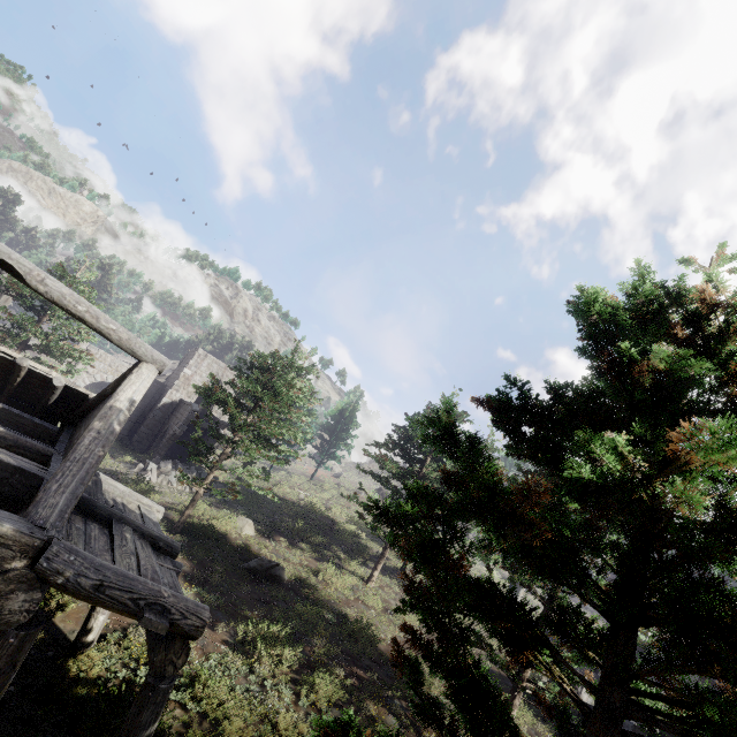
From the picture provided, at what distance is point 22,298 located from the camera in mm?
18438

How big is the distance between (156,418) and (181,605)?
2986cm

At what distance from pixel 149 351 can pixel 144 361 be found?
24 cm

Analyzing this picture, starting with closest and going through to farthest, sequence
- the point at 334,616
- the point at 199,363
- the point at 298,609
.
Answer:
the point at 298,609, the point at 334,616, the point at 199,363

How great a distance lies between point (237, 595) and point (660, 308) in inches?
602

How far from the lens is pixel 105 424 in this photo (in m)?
6.52

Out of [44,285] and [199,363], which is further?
[199,363]

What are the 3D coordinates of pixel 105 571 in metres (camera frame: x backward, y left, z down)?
(-4.68, 3.34, 2.58)

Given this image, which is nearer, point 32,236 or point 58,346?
point 58,346

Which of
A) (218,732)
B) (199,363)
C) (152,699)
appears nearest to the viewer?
(152,699)

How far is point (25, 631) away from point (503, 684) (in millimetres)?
18907

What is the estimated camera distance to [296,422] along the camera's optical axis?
89.6 ft

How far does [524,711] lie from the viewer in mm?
14234

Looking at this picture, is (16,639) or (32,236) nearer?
(16,639)

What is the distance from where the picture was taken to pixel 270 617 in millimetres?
12977

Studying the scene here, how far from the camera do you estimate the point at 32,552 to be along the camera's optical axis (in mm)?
4273

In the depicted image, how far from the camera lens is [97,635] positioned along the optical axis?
830cm

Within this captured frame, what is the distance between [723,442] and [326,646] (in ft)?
47.1

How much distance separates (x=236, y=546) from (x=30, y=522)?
47.1 feet

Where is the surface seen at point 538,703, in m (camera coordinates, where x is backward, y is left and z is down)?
(-5.01, -2.31, 4.55)

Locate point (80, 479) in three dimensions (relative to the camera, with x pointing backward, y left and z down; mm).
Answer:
(-5371, 4205, 1620)

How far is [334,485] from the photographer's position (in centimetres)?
4731

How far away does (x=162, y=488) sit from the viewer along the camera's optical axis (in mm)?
20641
